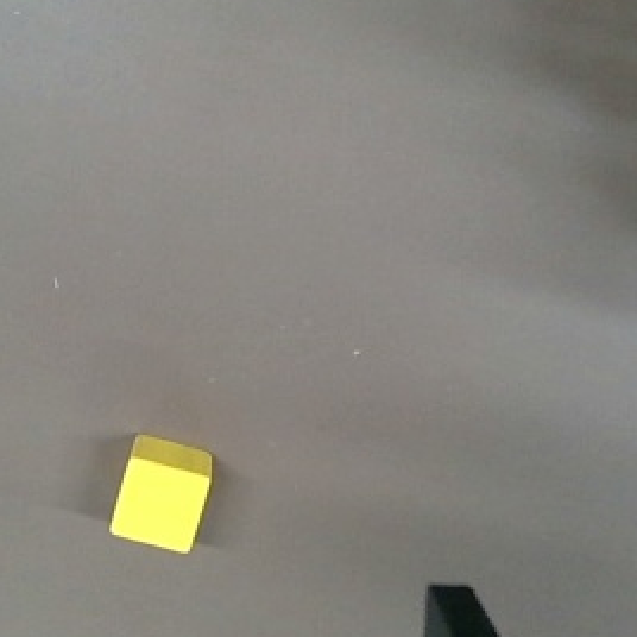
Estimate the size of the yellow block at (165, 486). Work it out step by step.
Physical size ≈ 6.1 cm
Endpoints: (150, 542), (177, 444)
Size in pixels = sqrt((177 - 150)^2 + (542 - 444)^2) = 102 px
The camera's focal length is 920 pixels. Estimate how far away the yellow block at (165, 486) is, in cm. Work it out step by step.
Distance = focal length * physical size / size in pixels = 920 * 6.1 / 102 = 55.0 cm
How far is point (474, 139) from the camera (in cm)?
56.2
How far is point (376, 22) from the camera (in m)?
0.553
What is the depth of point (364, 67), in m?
0.556
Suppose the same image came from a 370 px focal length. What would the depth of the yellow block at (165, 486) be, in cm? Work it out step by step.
Distance = focal length * physical size / size in pixels = 370 * 6.1 / 102 = 22.1 cm
